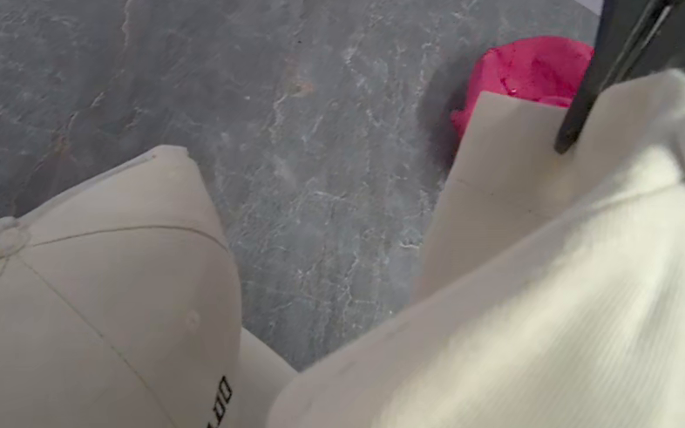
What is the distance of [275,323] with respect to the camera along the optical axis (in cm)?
34.5

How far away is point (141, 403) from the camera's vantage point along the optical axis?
205mm

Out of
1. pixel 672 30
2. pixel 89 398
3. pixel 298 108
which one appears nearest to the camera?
pixel 672 30

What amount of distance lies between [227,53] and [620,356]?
390 millimetres

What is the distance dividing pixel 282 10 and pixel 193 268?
0.994 ft

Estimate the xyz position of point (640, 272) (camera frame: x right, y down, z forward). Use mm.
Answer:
(42, 8, 91)

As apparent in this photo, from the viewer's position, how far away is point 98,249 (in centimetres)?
21.5

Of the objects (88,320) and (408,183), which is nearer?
(88,320)

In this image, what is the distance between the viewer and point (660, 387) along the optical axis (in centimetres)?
8.9

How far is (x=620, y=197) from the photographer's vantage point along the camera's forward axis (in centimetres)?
9.3

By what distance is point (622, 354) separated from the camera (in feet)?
0.289

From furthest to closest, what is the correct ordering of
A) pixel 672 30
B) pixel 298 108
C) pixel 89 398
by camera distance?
pixel 298 108 > pixel 89 398 > pixel 672 30

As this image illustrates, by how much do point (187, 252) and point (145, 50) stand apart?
0.745ft

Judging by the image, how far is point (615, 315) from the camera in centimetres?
8.9

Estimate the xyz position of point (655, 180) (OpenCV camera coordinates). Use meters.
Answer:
(0.046, -0.004, 0.096)

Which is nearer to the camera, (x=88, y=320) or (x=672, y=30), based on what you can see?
(x=672, y=30)

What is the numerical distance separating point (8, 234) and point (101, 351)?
0.188 feet

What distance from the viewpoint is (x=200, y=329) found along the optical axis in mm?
226

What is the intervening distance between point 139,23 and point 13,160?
0.140 m

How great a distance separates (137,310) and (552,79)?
40.9 cm

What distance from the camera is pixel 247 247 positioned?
1.184 feet

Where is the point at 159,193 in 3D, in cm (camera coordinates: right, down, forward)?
(-7.9, -0.8, 24.2)
